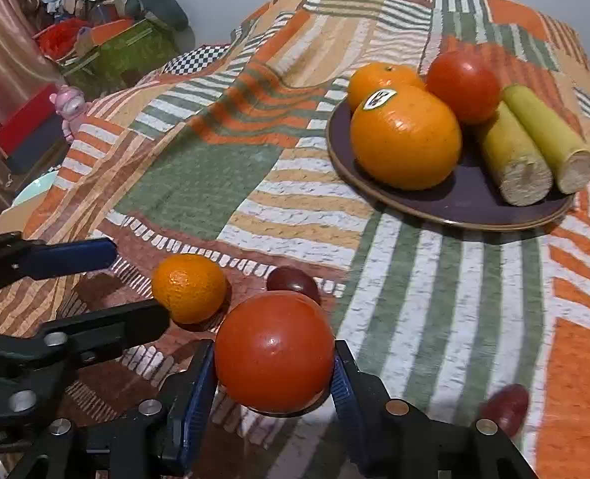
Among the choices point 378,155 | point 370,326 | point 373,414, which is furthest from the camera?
point 378,155

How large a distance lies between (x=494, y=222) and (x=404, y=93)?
0.085m

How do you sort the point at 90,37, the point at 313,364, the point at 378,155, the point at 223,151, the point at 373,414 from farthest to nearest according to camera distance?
1. the point at 90,37
2. the point at 223,151
3. the point at 378,155
4. the point at 313,364
5. the point at 373,414

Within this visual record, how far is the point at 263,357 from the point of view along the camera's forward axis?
91 mm

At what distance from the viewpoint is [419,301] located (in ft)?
0.430

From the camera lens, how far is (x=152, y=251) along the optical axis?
0.188 metres

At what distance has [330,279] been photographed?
0.491 feet

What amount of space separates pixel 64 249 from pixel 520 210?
255 millimetres

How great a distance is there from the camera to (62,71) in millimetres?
1056

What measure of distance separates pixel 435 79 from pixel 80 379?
0.895 ft

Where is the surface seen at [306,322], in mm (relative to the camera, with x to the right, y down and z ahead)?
(4, 27, 98)

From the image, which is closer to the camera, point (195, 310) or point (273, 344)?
point (273, 344)

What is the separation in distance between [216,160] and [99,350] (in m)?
0.189

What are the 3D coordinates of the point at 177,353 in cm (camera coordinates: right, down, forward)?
(-5.7, 5.4, 13.5)

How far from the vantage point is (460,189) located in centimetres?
17.4

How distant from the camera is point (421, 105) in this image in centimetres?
14.9

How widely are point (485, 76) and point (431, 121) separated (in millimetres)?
58

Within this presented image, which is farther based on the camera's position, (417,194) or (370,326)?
(417,194)

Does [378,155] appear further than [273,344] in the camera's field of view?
Yes

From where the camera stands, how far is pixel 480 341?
11.1cm

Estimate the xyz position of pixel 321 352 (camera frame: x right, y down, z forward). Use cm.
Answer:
(0.9, 3.6, 9.4)

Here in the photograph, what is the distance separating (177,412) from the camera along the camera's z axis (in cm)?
6.7

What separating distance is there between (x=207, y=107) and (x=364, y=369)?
0.252m
